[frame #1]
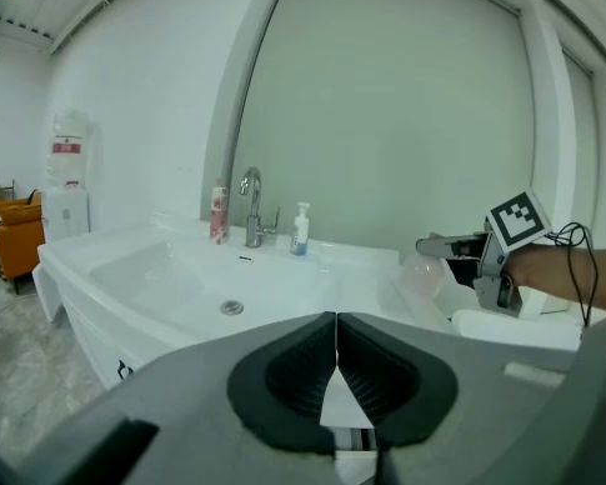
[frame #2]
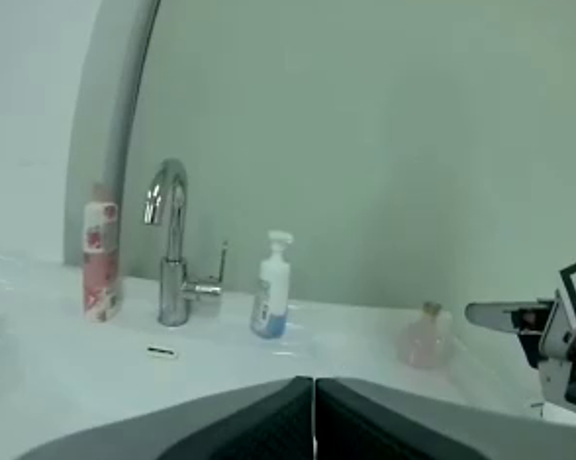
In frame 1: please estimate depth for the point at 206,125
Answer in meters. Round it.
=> About 0.63 metres
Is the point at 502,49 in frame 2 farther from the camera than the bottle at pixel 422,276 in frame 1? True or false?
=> True
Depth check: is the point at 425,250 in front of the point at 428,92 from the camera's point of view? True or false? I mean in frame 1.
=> True
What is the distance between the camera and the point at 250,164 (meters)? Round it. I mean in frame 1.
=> About 0.80 metres
